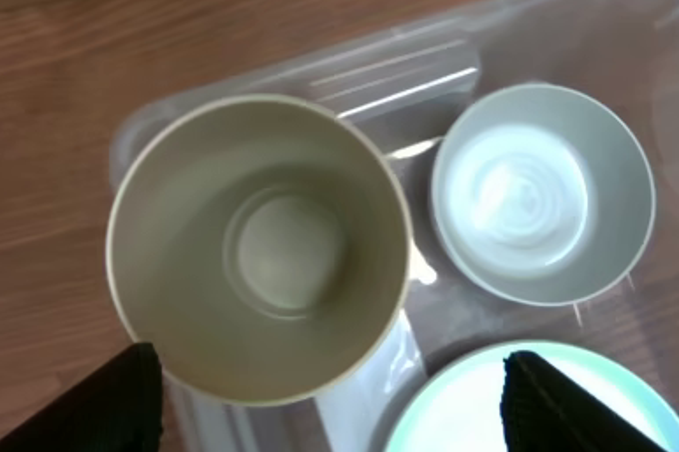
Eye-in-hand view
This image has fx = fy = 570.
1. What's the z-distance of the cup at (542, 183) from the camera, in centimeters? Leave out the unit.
35.3
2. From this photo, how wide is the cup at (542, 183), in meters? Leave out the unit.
0.121
